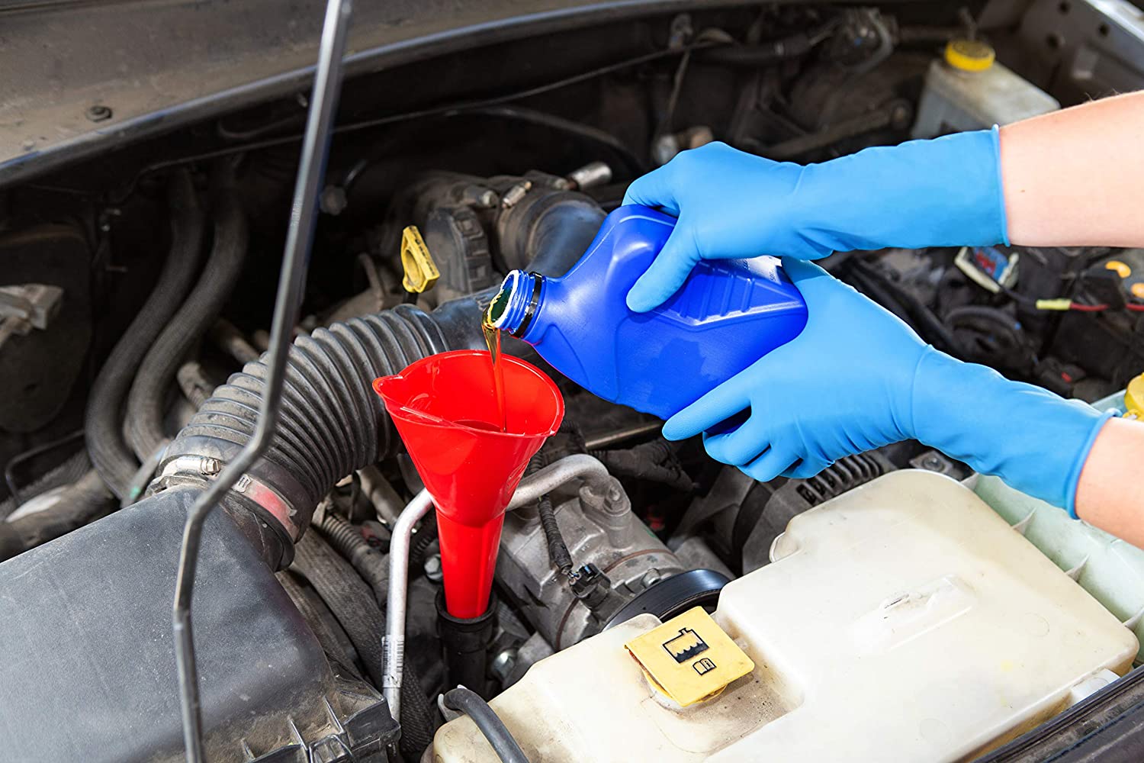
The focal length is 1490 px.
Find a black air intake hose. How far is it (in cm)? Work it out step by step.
Location: (345, 383)
Opposite edges: (152, 486), (595, 205)
Apparent size = sqrt((595 - 152)^2 + (486 - 205)^2) = 525 px
Actual size ≈ 36.6 cm
Depth = focal length * actual size / apparent size = 1490 * 36.6 / 525 = 103.9 cm
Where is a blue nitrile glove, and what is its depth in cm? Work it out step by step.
Location: (887, 401)
Opposite edges: (674, 415), (1096, 433)
Apparent size = sqrt((1096 - 674)^2 + (433 - 415)^2) = 422 px
Actual size ≈ 27.6 cm
Depth = focal length * actual size / apparent size = 1490 * 27.6 / 422 = 97.5 cm
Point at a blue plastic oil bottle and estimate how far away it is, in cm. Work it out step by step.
Location: (659, 336)
Opposite edges: (490, 313), (805, 322)
Apparent size = sqrt((805 - 490)^2 + (322 - 313)^2) = 315 px
Actual size ≈ 20.7 cm
Depth = focal length * actual size / apparent size = 1490 * 20.7 / 315 = 97.9 cm
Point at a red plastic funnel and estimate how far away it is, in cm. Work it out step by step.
Location: (469, 453)
Opposite edges: (469, 350), (469, 616)
Apparent size = 616 - 350 = 266 px
Actual size ≈ 16.9 cm
Depth = focal length * actual size / apparent size = 1490 * 16.9 / 266 = 94.7 cm
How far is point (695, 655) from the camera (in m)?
0.925
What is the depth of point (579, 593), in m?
1.045
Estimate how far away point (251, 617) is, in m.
0.887
